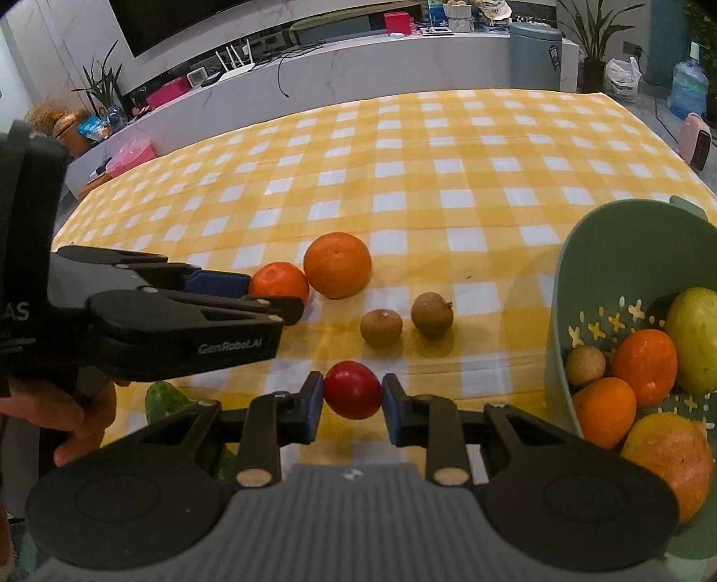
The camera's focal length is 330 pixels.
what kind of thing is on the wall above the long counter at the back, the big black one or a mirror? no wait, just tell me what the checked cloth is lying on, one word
table
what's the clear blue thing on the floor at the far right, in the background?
it's a big plastic water bottle.
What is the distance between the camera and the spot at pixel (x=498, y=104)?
About 40 cm.
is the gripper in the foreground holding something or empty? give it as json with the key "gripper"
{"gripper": "holding something"}
